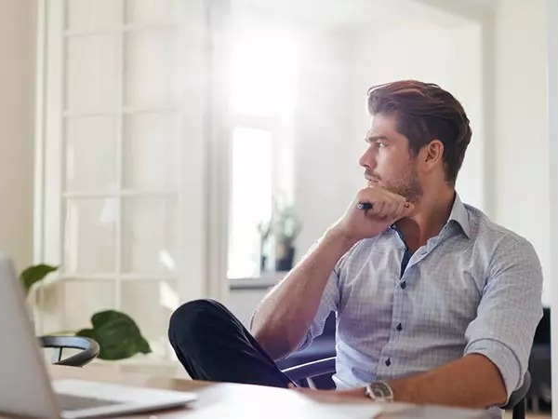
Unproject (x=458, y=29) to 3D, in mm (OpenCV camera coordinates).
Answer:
(1228, -1235, 5601)

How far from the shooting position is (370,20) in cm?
617

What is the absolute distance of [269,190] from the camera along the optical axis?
19.0ft

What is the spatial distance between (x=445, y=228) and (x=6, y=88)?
2347 millimetres

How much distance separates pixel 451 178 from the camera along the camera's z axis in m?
1.81

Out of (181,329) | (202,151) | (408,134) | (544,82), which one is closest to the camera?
(181,329)

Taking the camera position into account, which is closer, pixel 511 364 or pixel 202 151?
pixel 511 364

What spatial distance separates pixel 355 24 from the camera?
20.7 feet

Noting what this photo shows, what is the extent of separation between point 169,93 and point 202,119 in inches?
8.8

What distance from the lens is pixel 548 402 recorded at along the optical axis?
14.7 feet

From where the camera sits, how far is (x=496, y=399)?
1.50 metres

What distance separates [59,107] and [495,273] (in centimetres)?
234

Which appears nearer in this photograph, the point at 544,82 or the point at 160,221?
the point at 160,221

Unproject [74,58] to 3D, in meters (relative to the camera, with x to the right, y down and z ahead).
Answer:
(-0.86, -0.63, 3.44)

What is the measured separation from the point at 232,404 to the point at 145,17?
2.60 metres

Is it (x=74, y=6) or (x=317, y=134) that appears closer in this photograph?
(x=74, y=6)

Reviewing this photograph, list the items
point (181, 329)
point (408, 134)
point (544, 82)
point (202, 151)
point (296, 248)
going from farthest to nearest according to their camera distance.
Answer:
point (296, 248)
point (544, 82)
point (202, 151)
point (408, 134)
point (181, 329)

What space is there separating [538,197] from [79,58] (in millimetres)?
2968

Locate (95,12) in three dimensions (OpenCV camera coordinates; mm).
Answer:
(-764, -818, 3410)

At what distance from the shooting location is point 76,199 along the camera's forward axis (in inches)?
134

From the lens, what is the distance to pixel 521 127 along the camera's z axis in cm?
516

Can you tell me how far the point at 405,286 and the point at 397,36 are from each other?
4.72m

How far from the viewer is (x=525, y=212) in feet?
16.8
